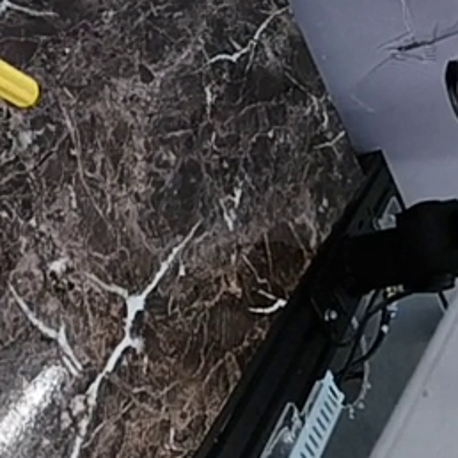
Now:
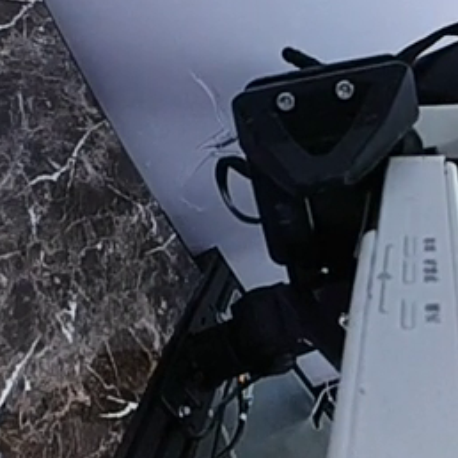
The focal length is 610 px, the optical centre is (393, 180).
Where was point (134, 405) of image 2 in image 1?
[282, 302]
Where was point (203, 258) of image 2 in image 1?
[366, 159]
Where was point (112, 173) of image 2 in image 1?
[291, 61]
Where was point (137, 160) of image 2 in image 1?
[314, 51]
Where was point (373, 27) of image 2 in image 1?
out of view
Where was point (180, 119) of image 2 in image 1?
[365, 16]
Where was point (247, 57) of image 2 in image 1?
out of view
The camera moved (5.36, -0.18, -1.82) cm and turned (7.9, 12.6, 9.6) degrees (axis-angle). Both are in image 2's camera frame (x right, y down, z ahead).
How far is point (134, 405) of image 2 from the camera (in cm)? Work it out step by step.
Same point in image 1: (282, 302)
Lens distortion: too large to triangulate
Depth by eye ≈ 50.7 cm
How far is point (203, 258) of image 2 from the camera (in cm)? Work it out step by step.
Same point in image 1: (366, 159)
Lens distortion: too large to triangulate
Depth by eye ≈ 81.1 cm
